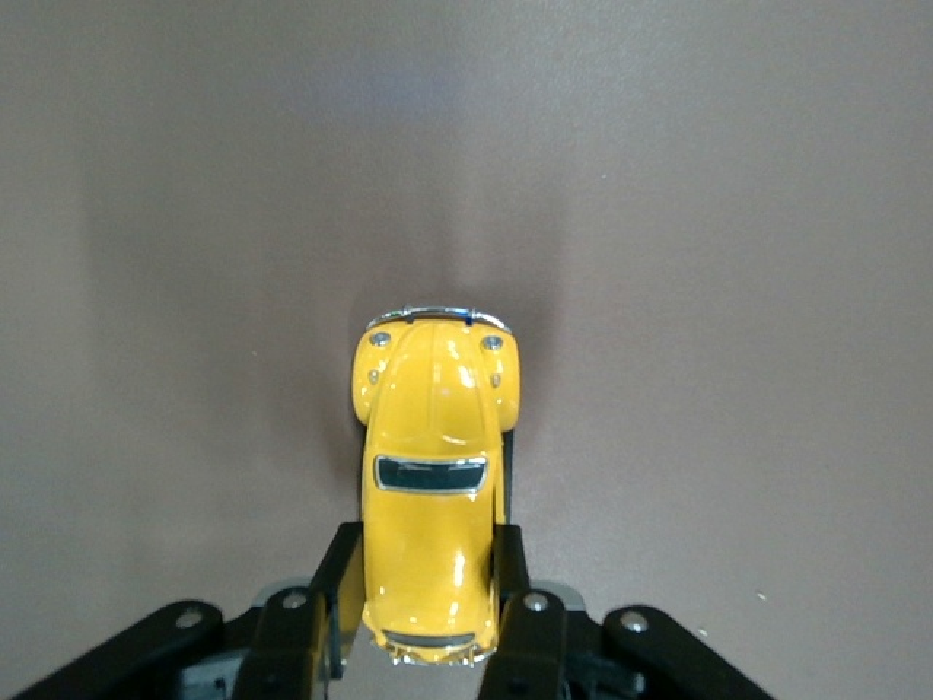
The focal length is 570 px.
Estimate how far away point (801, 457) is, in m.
0.18
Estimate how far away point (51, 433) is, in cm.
16.9
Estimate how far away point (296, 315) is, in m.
0.17
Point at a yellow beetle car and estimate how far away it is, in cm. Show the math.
Location: (435, 368)
Endpoints: (436, 306), (436, 662)
Size in the image = 662 - 306 = 356 px
Actual size ≈ 9.8 cm
Distance = focal length · actual size / size in the image = 570 · 9.8 / 356 = 15.7 cm
